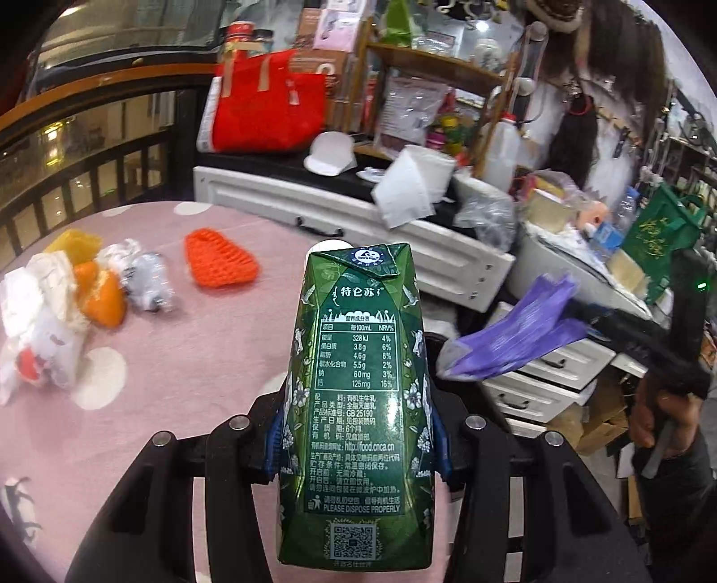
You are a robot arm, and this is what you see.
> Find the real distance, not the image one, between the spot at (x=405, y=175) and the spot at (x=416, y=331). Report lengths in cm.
44.4 cm
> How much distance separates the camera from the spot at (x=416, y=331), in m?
0.092 m
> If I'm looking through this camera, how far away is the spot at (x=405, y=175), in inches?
18.1 in
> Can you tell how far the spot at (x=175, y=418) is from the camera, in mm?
155 mm
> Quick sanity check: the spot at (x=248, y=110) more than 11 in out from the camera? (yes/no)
Yes
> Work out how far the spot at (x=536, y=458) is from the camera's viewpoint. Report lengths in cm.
6.0 cm
